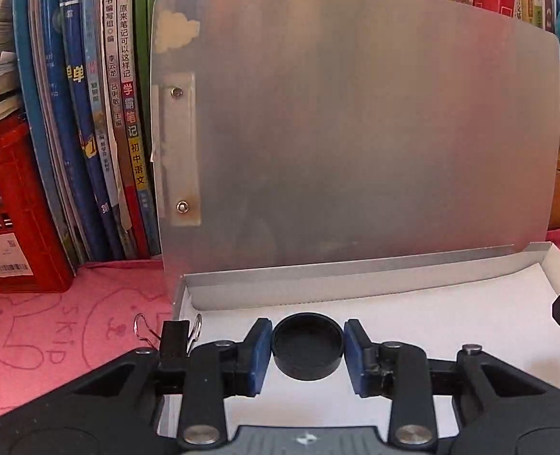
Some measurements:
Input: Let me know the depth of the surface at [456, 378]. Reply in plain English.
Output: I'd say 8.6 centimeters.
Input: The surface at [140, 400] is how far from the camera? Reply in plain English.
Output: Somewhere near 7.2 centimeters.
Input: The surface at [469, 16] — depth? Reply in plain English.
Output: Close to 20.0 centimeters.
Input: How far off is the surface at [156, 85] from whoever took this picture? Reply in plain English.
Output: It's 20.7 centimeters away.
